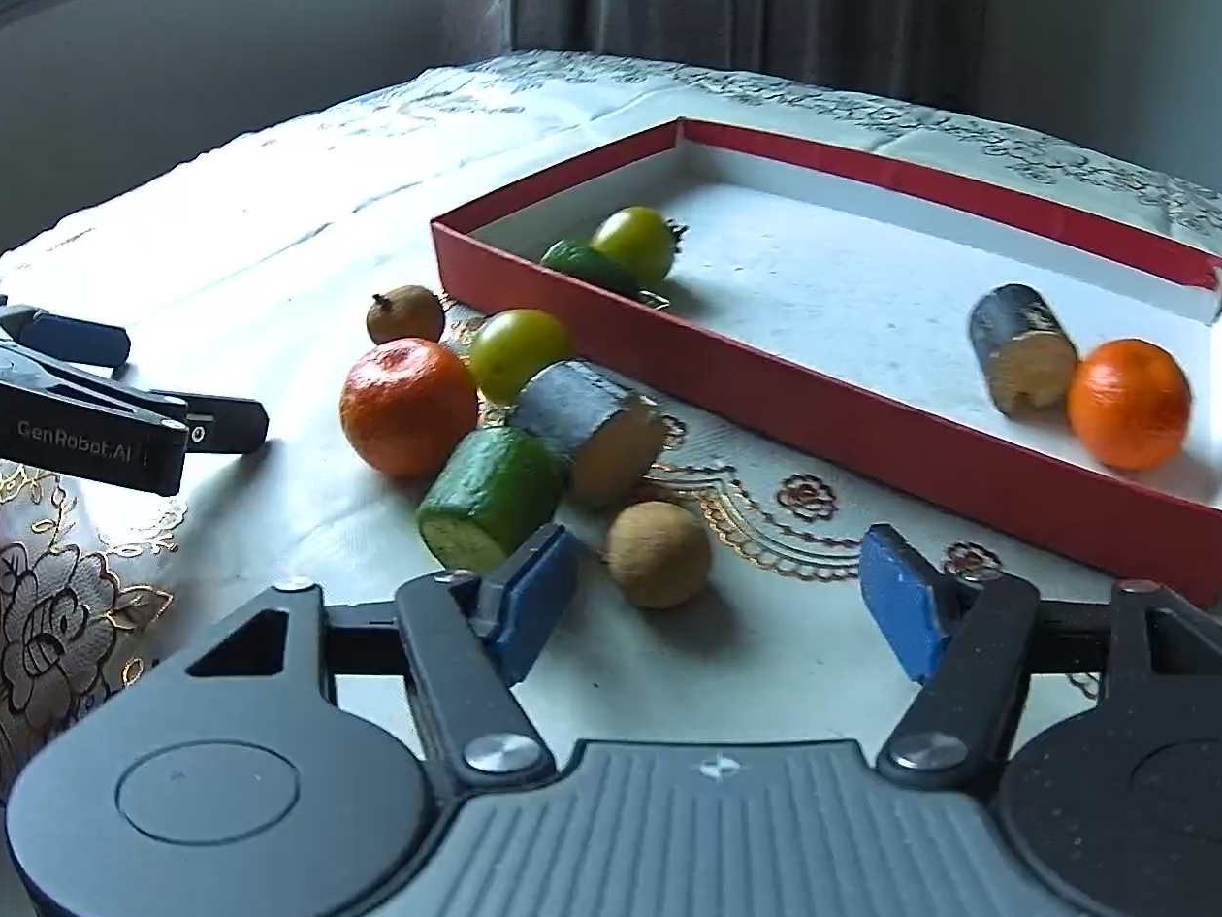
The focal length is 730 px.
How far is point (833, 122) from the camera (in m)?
0.521
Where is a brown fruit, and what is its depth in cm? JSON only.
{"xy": [402, 312], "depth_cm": 24.9}
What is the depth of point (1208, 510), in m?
0.152
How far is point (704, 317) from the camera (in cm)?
28.4
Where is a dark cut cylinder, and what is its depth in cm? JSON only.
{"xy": [1027, 361], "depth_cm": 22.6}
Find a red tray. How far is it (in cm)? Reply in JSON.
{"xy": [763, 199], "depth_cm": 38.4}
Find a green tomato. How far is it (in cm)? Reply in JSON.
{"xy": [634, 238], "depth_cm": 28.4}
